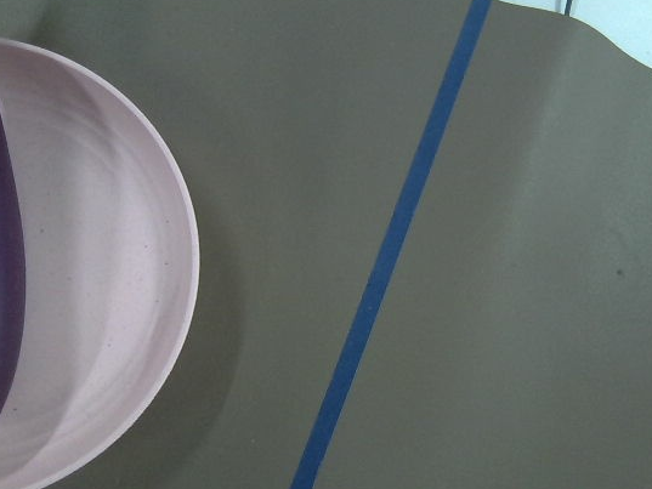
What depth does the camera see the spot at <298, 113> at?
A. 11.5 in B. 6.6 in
A
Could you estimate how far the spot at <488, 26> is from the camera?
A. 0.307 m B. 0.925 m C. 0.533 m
A
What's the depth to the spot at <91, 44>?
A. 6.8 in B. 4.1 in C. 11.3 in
C
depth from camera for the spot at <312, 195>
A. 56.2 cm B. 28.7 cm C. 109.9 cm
B
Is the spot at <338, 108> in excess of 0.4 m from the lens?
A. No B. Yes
A
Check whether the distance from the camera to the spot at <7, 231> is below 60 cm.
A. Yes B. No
A
